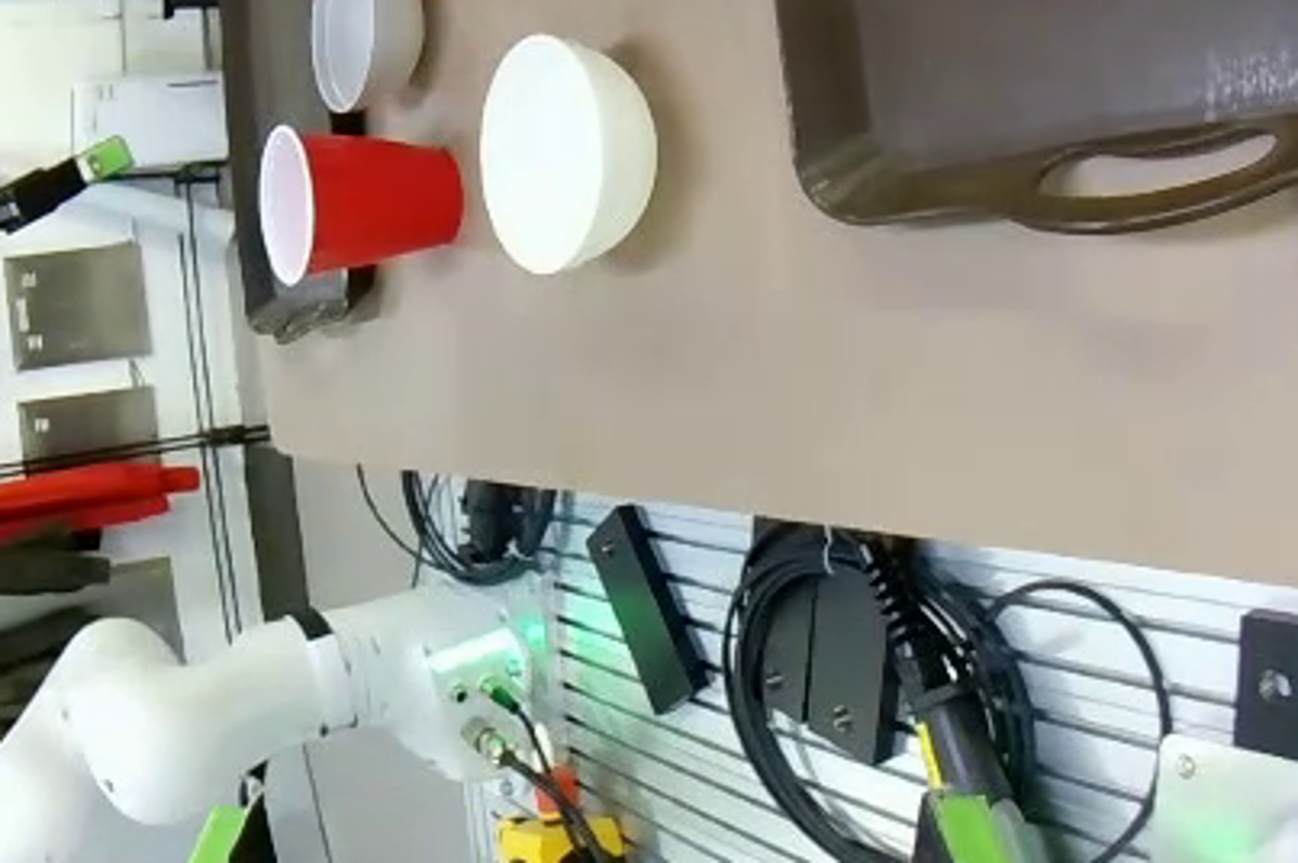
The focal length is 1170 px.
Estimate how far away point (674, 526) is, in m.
0.827
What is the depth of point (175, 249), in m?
4.128
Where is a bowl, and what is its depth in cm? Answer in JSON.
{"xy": [362, 11], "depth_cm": 69.4}
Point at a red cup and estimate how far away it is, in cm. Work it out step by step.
Location: (349, 204)
Edge pixels: (360, 140), (360, 265)
Apparent size = 265 - 140 = 125 px
Real size: about 7.7 cm
Depth = focal length * real size / apparent size = 1170 * 7.7 / 125 = 72.1 cm
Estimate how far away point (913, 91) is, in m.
0.393
